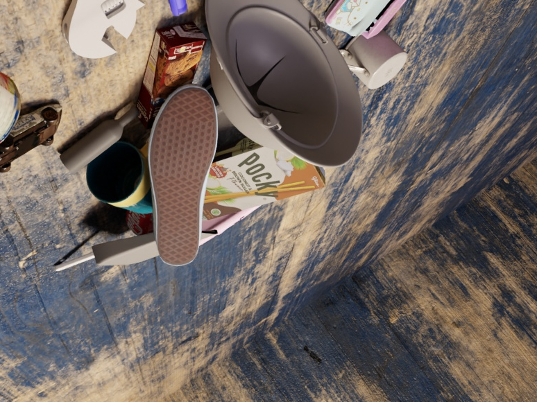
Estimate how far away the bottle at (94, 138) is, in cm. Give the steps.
Edge pixels: (64, 166), (137, 110)
Actual span across the view ≈ 11.5 cm
Span in pixels = sqrt((137 - 64)^2 + (166 - 110)^2) = 92 px
Focal length ≈ 640 px
Distance = focal length * actual span / span in pixels = 640 * 11.5 / 92 = 80.0 cm
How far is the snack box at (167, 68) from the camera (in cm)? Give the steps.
Edge pixels: (177, 24), (149, 127)
Actual span across the view ≈ 13.0 cm
Span in pixels = sqrt((177 - 149)^2 + (127 - 24)^2) = 107 px
Distance = focal length * actual span / span in pixels = 640 * 13.0 / 107 = 77.8 cm
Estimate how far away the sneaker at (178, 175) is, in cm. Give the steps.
Edge pixels: (196, 85), (165, 262)
Actual span across the view ≈ 23.6 cm
Span in pixels = sqrt((196 - 165)^2 + (262 - 85)^2) = 180 px
Distance = focal length * actual span / span in pixels = 640 * 23.6 / 180 = 83.9 cm
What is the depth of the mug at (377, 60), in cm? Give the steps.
Edge pixels: (353, 37), (393, 77)
Actual span across the view ≈ 9.1 cm
Span in pixels = sqrt((393 - 353)^2 + (77 - 37)^2) = 57 px
Distance = focal length * actual span / span in pixels = 640 * 9.1 / 57 = 102.2 cm
